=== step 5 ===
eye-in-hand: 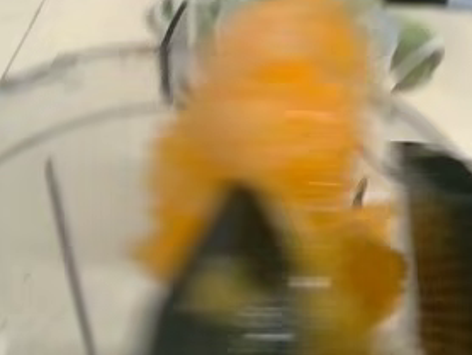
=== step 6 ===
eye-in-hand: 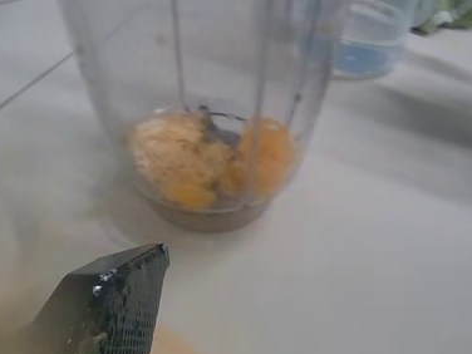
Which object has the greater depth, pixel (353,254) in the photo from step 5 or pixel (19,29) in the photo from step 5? pixel (19,29) in the photo from step 5
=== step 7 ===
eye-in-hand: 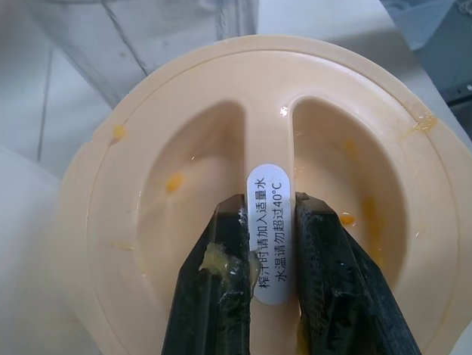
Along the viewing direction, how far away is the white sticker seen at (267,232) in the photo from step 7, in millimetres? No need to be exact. 86 mm
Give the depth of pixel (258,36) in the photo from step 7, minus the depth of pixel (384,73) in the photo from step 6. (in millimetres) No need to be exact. -290 mm
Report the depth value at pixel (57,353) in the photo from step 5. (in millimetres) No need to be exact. 314 mm
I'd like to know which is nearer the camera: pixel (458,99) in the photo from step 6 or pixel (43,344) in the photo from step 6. pixel (43,344) in the photo from step 6
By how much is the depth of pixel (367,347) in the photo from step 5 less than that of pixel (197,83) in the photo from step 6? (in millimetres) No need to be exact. 90 mm
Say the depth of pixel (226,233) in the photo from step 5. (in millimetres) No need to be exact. 83 mm
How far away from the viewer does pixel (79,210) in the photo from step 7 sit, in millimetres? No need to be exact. 99 mm
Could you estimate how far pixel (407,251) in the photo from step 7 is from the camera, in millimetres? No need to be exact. 91 mm
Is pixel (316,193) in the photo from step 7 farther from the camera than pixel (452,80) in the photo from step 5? no
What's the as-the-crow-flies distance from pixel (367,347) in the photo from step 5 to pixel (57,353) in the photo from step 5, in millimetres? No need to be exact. 242 mm
